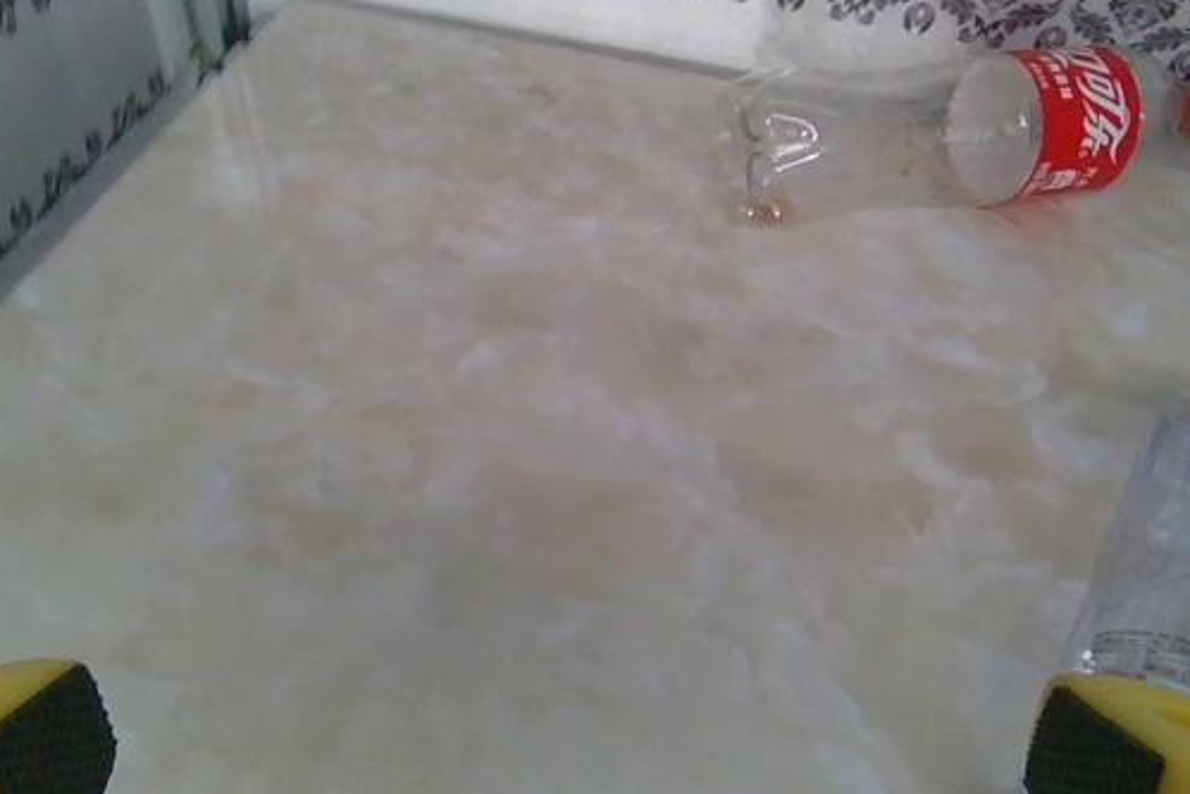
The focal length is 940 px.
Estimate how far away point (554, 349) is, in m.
0.34
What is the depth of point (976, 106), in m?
0.39
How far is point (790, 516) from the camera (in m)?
0.30
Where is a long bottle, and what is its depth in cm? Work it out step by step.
Position in the image: (990, 127)
Edge pixels: (986, 53), (999, 201)
Size in the image = √((999 - 986)² + (201 - 53)²) = 149 px
True size ≈ 6.1 cm
Depth = focal length · true size / size in the image = 940 · 6.1 / 149 = 38.5 cm
